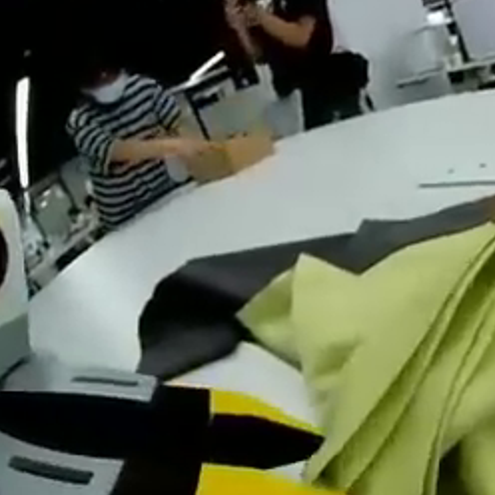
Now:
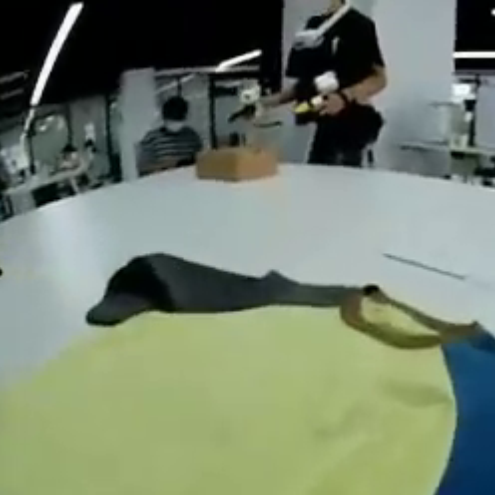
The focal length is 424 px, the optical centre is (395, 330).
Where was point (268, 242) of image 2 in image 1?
[280, 220]
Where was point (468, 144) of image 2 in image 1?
[463, 61]
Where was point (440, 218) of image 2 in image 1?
[471, 130]
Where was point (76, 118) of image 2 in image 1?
[71, 181]
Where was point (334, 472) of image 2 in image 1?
out of view
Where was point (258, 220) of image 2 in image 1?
[265, 201]
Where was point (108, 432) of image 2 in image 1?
out of view
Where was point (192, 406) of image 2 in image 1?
out of view
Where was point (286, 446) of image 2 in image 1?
out of view
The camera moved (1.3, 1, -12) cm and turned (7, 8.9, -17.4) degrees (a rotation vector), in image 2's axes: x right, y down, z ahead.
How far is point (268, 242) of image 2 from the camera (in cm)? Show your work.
In image 1: (280, 220)
Lens distortion: too large to triangulate
Estimated depth ~ 58.6 cm
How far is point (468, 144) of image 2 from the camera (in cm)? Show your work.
In image 1: (463, 61)
Lens distortion: too large to triangulate
Estimated depth ~ 233.9 cm
